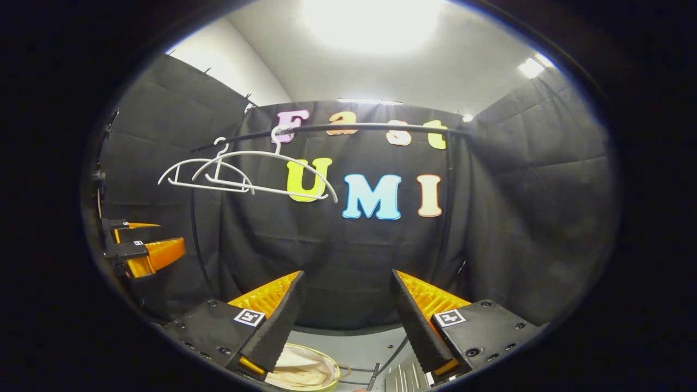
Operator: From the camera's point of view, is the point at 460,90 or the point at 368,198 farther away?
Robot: the point at 460,90
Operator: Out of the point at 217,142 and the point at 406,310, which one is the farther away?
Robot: the point at 217,142
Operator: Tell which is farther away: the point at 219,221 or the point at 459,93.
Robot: the point at 459,93
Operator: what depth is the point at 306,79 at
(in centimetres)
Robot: 194.0 cm
